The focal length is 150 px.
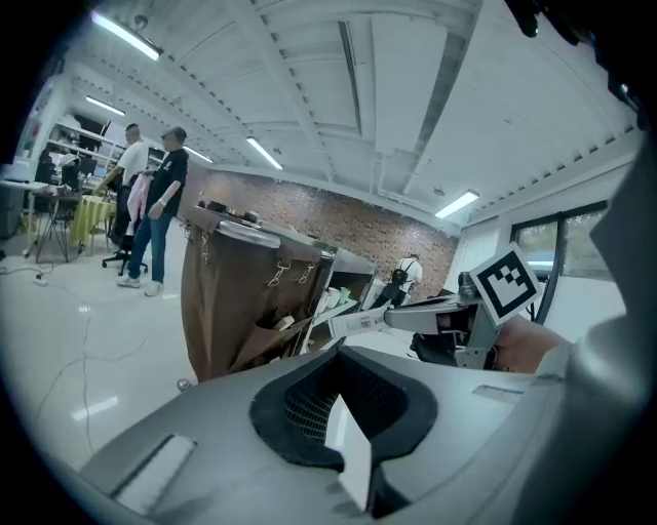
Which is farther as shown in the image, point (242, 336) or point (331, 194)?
point (331, 194)

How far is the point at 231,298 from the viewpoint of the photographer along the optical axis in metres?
0.260

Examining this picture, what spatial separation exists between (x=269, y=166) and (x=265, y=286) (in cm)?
469.0

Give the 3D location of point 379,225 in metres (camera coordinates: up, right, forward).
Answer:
(0.870, 1.098, 3.343)

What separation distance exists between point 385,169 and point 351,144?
764mm

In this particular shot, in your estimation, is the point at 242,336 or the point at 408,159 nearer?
the point at 242,336

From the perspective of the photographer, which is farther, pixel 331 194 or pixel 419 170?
pixel 331 194

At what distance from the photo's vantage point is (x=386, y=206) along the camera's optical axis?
3262 millimetres

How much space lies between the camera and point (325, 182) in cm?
354.7

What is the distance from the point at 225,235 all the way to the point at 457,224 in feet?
13.706

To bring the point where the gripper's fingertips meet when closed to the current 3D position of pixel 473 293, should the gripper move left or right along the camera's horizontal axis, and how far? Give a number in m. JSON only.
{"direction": "right", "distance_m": 0.161}

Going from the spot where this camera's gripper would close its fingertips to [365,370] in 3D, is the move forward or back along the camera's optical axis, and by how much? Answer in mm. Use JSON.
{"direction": "back", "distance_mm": 37}

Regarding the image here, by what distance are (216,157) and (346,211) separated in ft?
16.277

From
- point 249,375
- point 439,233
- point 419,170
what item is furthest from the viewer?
point 439,233

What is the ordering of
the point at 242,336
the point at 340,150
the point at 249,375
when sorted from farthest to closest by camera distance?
the point at 340,150
the point at 242,336
the point at 249,375

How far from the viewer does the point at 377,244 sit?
3.352 metres

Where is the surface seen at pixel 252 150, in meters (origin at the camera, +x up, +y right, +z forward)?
(2.995, -2.061, 3.288)

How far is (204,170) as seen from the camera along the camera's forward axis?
14.305 feet

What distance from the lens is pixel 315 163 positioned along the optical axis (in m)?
3.239

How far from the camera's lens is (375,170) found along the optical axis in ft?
7.950

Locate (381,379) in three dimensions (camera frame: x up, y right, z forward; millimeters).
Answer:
(-56, 24, 62)

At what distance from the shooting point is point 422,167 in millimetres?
1897

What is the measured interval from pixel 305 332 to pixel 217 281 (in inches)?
13.89

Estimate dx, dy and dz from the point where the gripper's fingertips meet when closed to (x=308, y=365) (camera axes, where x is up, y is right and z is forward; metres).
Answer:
(-0.007, -0.021, -0.028)

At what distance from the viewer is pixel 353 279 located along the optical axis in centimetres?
116.1

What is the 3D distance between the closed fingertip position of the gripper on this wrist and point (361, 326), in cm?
13.5

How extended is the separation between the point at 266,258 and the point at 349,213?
342.4 cm
